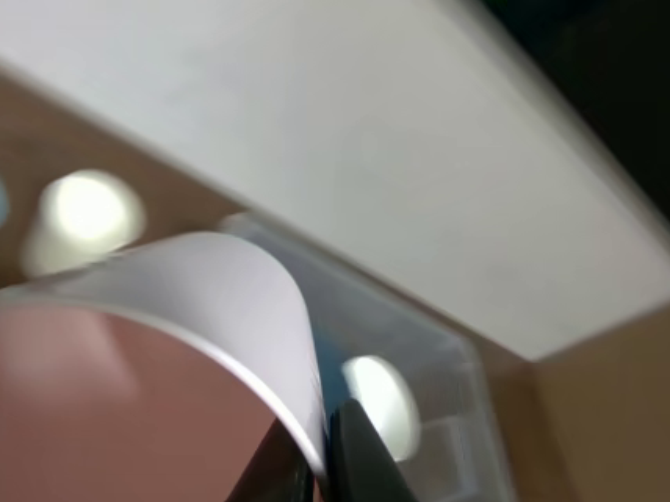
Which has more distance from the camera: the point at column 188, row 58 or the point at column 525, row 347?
point at column 525, row 347
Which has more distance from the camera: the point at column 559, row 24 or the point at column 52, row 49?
point at column 559, row 24
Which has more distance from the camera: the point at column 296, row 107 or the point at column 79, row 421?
point at column 296, row 107
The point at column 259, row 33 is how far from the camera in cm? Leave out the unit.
53.6
